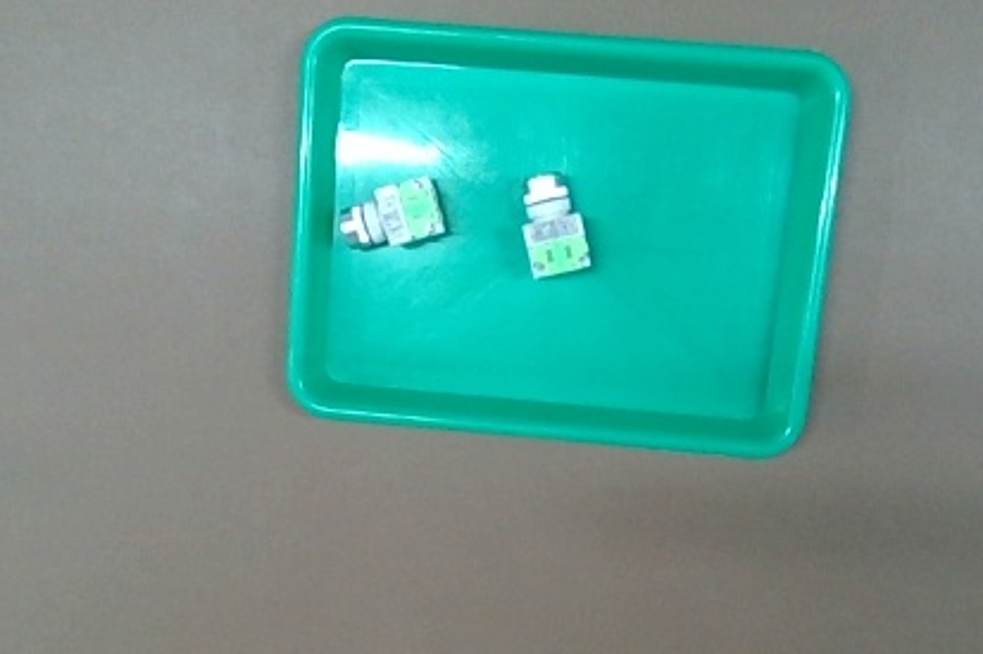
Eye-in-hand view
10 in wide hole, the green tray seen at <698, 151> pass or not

No

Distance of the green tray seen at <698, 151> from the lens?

Roughly 58.8 cm.

